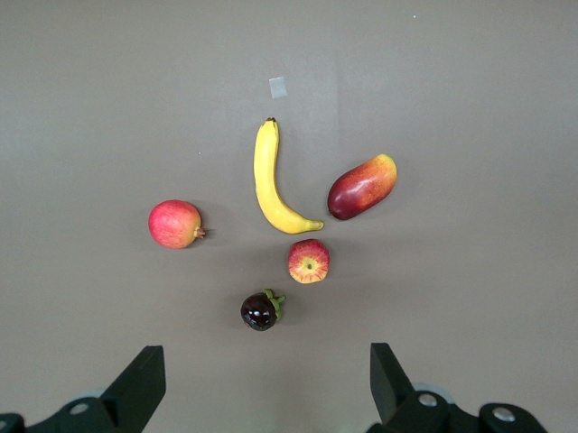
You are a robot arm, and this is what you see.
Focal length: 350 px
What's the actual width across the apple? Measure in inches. 2.4 in
